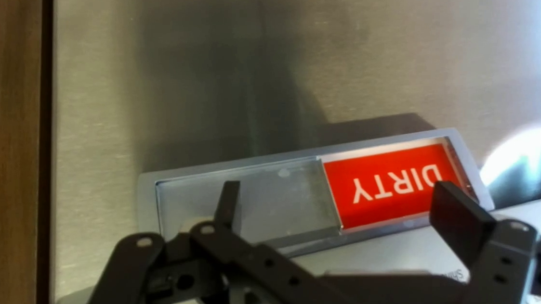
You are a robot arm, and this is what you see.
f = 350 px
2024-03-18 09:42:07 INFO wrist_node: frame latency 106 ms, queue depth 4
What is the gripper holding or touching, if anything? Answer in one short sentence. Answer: The gripper does not appear to be gripping anything, though its fingers are over or near the sliding sign.
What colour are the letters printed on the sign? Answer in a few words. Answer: White.
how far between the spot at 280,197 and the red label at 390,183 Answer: About 6.1 cm.
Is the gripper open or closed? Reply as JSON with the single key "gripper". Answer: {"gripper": "open"}
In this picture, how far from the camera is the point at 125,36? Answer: I'd say 21.0 cm.
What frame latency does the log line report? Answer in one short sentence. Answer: The log line reports a frame latency of 106 ms.
